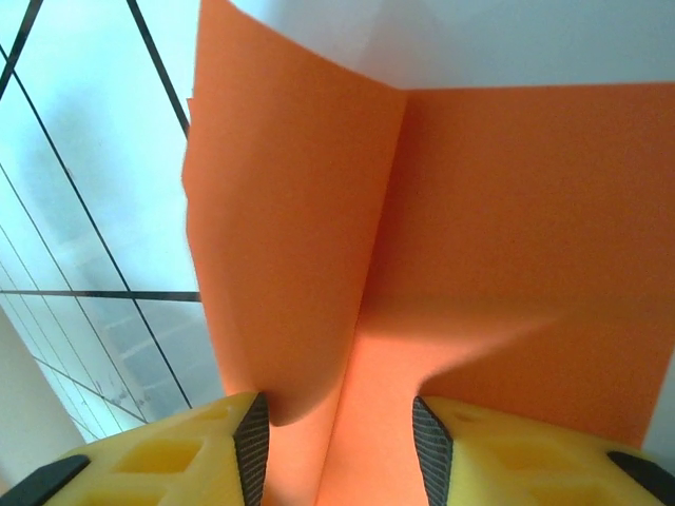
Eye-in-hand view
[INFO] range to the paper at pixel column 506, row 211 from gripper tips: 2.3 in
